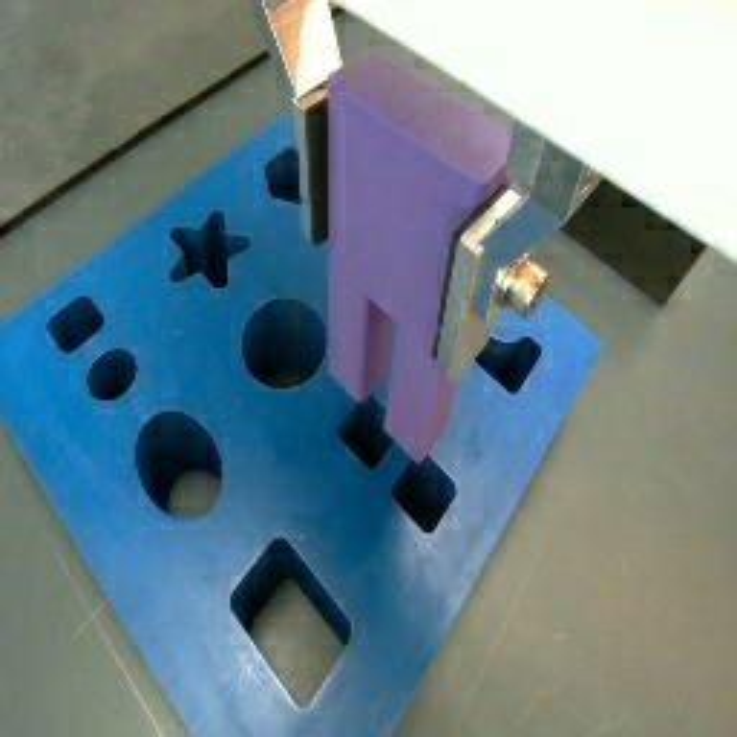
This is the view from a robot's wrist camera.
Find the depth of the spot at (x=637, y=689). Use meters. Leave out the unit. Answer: 0.217
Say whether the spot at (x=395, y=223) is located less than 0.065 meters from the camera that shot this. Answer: nope
